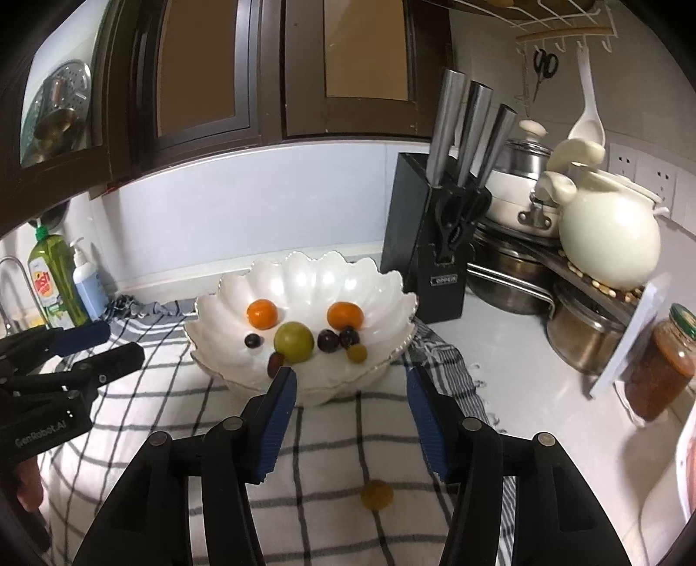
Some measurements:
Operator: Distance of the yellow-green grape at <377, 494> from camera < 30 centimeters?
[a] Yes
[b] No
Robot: [a] Yes
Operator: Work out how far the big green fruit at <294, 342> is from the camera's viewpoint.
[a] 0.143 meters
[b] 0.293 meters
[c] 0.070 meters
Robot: [b] 0.293 meters
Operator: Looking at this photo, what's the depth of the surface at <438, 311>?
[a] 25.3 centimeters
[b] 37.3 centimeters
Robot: [b] 37.3 centimeters
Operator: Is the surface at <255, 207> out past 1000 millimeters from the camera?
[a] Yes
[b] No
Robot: [b] No
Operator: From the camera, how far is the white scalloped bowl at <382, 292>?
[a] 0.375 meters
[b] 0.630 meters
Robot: [a] 0.375 meters
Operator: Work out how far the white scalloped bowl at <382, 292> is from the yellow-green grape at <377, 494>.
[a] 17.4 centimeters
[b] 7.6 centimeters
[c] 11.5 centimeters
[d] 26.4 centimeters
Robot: [d] 26.4 centimeters
